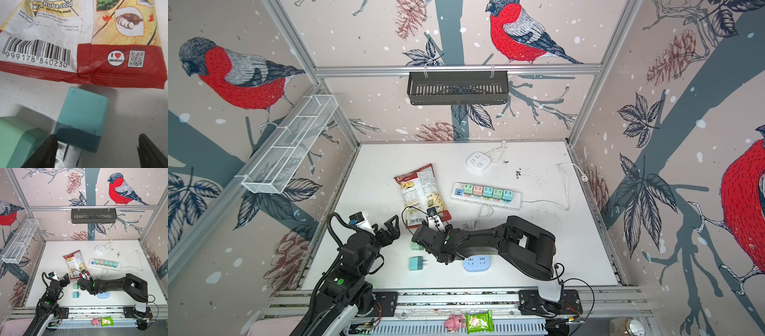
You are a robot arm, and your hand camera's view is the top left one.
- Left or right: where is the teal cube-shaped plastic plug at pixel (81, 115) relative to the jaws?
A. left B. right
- A
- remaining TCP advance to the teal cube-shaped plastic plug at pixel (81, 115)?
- 14 millimetres
